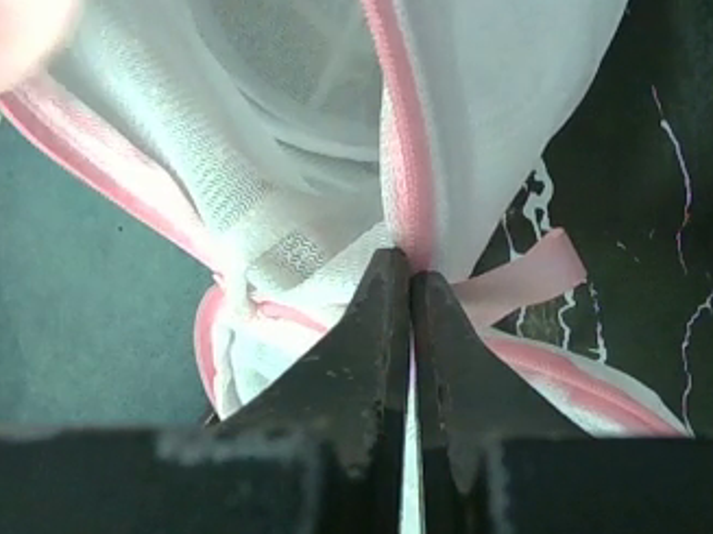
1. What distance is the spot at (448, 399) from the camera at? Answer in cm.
9.0 centimetres.
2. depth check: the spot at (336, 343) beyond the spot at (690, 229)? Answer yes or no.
No.
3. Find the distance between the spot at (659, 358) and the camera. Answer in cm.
24.8 centimetres.
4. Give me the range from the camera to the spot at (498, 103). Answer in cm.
15.4 centimetres.
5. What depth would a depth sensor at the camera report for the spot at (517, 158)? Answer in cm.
16.7 centimetres.
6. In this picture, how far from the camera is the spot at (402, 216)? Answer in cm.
14.4 centimetres.
